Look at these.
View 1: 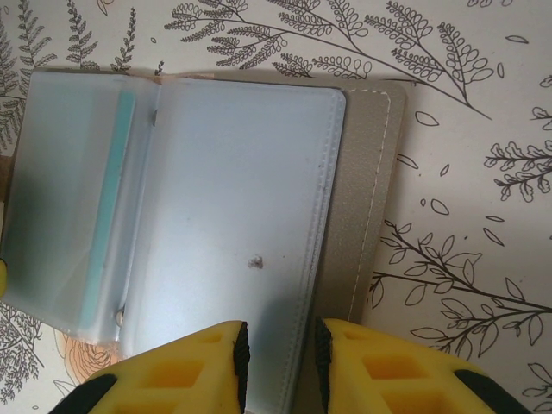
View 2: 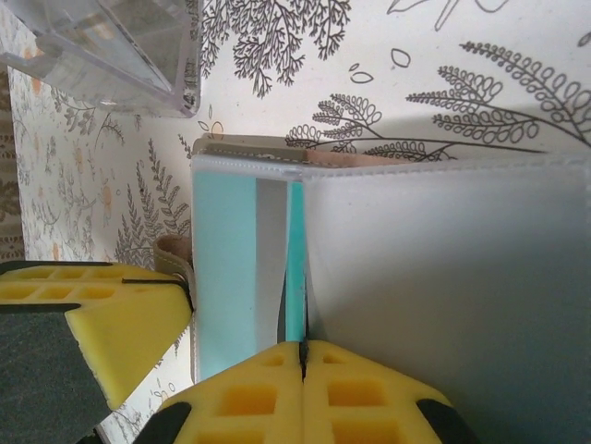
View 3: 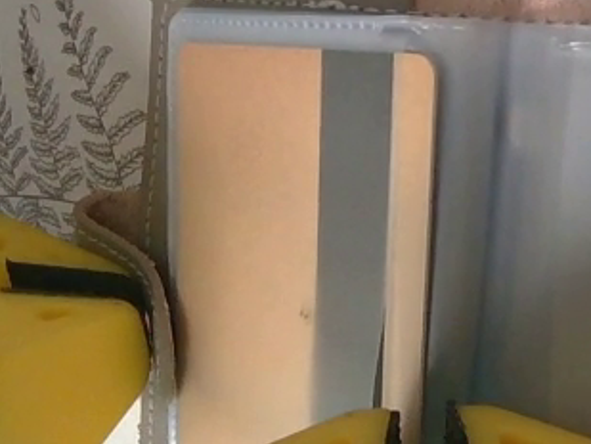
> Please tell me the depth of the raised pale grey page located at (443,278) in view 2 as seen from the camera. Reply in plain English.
Maybe 7.1 cm.
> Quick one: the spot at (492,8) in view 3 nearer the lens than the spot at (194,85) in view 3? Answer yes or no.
yes
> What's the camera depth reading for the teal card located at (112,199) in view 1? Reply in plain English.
Its depth is about 11.7 cm.
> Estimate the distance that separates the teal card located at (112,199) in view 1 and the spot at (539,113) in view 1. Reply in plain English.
Around 12.8 cm.
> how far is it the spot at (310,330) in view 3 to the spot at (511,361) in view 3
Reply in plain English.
roughly 3.1 cm
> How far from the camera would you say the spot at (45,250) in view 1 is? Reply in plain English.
Estimated at 12.9 cm.
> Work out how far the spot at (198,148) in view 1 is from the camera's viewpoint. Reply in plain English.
10.5 cm from the camera.
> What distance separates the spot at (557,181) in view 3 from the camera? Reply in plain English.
Depth: 8.1 cm.
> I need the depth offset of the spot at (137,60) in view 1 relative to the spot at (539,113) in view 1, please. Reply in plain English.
Something like 4.9 cm.
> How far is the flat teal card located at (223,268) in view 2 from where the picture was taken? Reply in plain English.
About 11.6 cm from the camera.
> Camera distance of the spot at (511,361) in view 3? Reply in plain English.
I'd estimate 8.9 cm.
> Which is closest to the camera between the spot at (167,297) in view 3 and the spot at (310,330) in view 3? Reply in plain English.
The spot at (310,330) in view 3, I think.
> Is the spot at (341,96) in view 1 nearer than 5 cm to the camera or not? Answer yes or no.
no
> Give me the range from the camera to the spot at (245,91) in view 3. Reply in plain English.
Roughly 11.2 cm.
